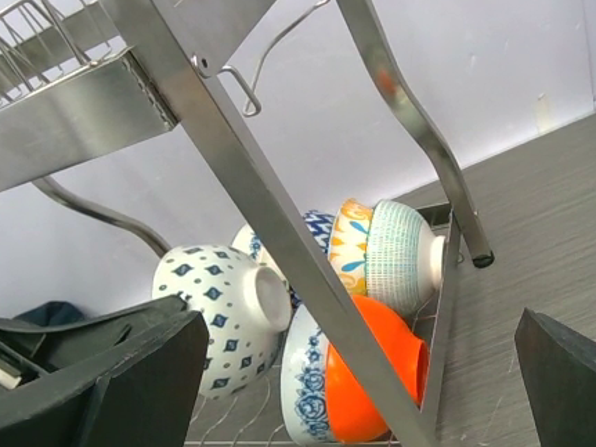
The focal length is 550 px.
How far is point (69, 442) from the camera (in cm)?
8.4
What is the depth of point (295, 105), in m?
0.666
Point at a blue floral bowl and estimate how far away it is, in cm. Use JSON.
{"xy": [302, 377], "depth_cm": 38.0}
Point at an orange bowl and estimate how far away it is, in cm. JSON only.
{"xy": [354, 418], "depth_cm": 37.1}
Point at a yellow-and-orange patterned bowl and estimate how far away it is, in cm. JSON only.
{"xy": [349, 242], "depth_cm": 46.0}
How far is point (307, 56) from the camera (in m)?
0.631
